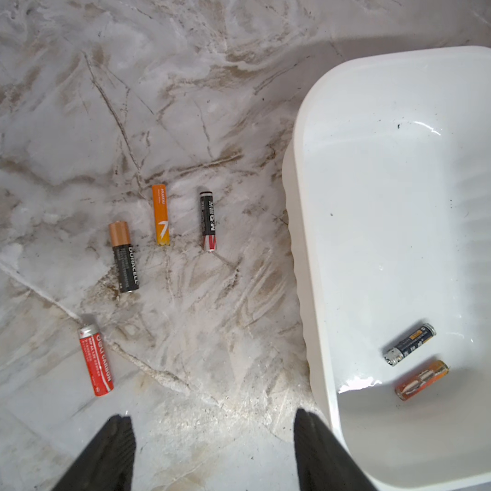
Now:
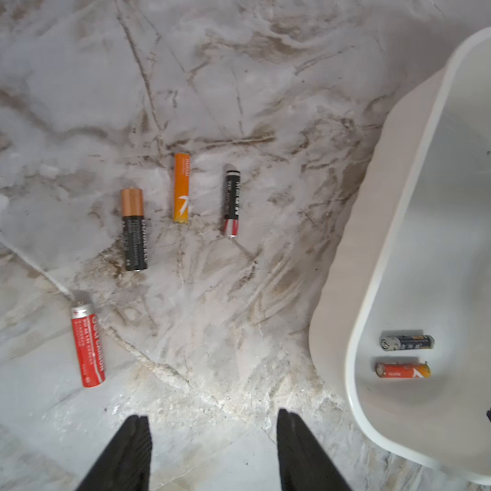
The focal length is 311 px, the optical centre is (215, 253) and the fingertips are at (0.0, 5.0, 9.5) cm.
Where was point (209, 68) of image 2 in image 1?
[174, 106]
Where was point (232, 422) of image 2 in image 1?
[233, 420]
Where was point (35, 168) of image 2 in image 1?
[40, 217]
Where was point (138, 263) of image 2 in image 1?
[128, 285]
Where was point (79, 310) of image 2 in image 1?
[84, 330]
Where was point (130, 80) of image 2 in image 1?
[108, 130]
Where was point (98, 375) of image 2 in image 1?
[106, 385]
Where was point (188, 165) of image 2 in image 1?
[164, 194]
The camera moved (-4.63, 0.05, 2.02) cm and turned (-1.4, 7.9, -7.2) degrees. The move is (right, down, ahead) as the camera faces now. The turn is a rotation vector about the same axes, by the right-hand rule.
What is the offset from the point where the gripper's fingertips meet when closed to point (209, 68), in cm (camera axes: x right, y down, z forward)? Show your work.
In image 1: (174, 106)
Lens distortion: small
With the camera's turn undone = (174, 106) rotated by (1.4, -7.9, 7.2) degrees = (149, 86)
Shift in x = 149 - 209 = -60 px
Pixels from centre = 149 - 215 = -66 px
Depth = (focal length * move right - pixels from centre * move ahead) / shift = (311 * (-4.63) - (-66) * 2.02) / (-60) = (-1439.93 - (-133.32)) / (-60) = -1306.61 / (-60) = 21.8 cm
Right of the camera ~ -0.4 cm
Down from the camera ~ -12.2 cm
Offset = (right, down, depth) - fingertips = (-0.4, -12.2, 21.8) - (0.0, 5.0, 9.5) = (-0.4, -17.2, 12.3) cm
Would closing now pinch that exact spot? no
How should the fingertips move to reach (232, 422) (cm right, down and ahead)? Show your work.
In image 1: (233, 420)
Lens distortion: small
With the camera's turn undone = (233, 420) rotated by (1.4, -7.9, 7.2) degrees = (170, 410)
Shift in x = 170 - 232 = -62 px
Pixels from centre = 170 - 215 = -45 px
Depth = (focal length * move right - pixels from centre * move ahead) / shift = (311 * (-4.63) - (-45) * 2.02) / (-62) = (-1439.93 - (-90.9)) / (-62) = -1349.03 / (-62) = 21.8 cm
Right of the camera ~ 1.2 cm
Down from the camera ~ 11.0 cm
Offset = (right, down, depth) - fingertips = (1.2, 11.0, 21.8) - (0.0, 5.0, 9.5) = (1.2, 6.0, 12.3) cm
Would closing now pinch that exact spot? no
